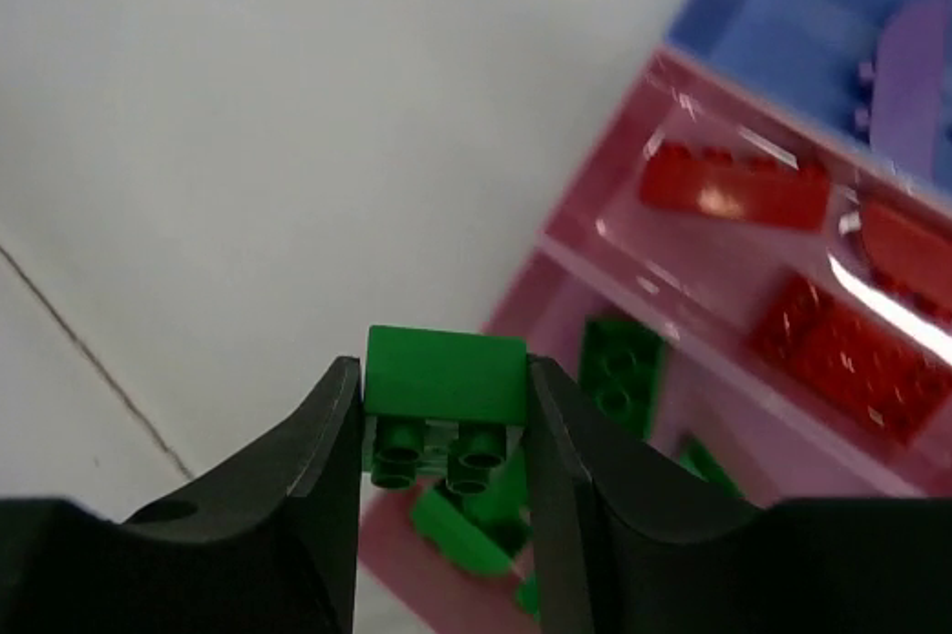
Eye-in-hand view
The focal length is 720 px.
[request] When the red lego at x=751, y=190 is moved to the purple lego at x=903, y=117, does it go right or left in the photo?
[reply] Right.
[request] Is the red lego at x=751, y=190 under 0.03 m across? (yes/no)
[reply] Yes.
